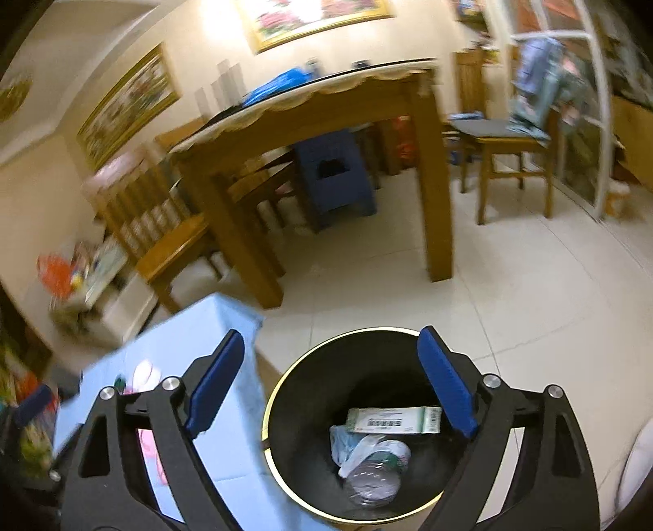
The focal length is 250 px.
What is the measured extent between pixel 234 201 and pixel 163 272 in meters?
0.371

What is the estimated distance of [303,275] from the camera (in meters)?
1.203

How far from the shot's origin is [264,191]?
3.702ft

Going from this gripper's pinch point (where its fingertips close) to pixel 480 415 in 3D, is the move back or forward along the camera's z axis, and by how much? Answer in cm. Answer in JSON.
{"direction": "back", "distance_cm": 7.5}

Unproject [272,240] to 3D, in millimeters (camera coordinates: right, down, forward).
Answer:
(-365, -145, 1581)

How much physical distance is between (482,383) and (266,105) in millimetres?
711

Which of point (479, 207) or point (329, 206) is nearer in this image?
point (479, 207)

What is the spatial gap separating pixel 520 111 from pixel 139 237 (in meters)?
1.940

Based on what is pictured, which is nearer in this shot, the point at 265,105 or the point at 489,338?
the point at 265,105

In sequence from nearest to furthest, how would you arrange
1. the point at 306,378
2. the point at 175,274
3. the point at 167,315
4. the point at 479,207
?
the point at 306,378, the point at 175,274, the point at 479,207, the point at 167,315

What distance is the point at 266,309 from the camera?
1.093 metres

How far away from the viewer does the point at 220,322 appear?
382 mm

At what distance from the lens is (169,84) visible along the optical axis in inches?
63.24

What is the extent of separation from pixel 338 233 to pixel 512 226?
3.116ft

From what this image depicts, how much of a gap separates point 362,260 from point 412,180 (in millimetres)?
911

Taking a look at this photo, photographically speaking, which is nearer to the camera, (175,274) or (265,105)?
(265,105)

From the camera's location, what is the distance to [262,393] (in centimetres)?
30.8

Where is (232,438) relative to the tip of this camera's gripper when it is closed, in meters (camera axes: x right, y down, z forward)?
(-0.107, 0.156, 0.081)

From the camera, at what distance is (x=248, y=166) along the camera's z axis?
1.519 meters

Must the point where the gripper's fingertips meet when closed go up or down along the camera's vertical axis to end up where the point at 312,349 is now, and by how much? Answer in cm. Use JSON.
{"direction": "down", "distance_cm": 7.6}

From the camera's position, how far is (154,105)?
172.2 cm

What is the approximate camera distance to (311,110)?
22.43 inches

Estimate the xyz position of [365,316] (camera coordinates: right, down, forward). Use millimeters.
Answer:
(129, 195, 901)

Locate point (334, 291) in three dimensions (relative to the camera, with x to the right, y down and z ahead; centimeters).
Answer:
(2.2, 11.6, 105.8)

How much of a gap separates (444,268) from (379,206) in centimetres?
76.1

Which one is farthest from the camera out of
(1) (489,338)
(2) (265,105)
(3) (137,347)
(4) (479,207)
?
(4) (479,207)

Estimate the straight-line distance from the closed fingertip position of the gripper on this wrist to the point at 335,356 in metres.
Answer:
0.218
